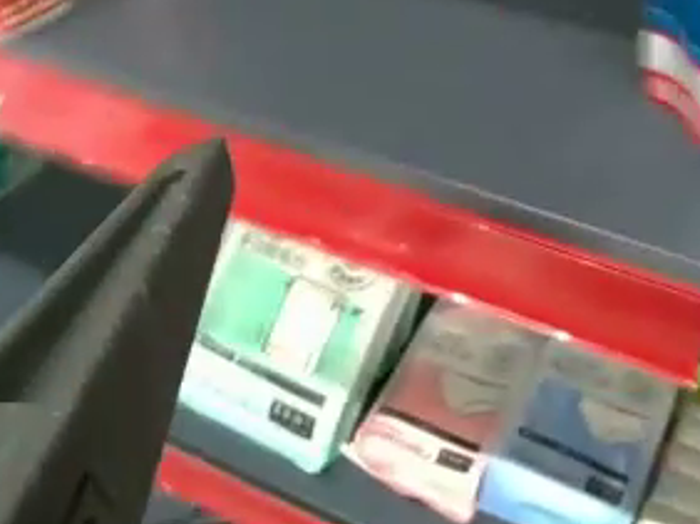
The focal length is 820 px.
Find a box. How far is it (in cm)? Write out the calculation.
Position in the image: (574, 455)
Edges: (515, 420), (648, 480)
Size in the image = √((648 − 515)² + (480 − 420)²) = 146 px
True size ≈ 11.6 cm
Depth = focal length × true size / size in the image = 820 × 11.6 / 146 = 65.2 cm
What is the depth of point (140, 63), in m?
0.393
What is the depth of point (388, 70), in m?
0.387
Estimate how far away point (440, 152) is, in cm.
34.1
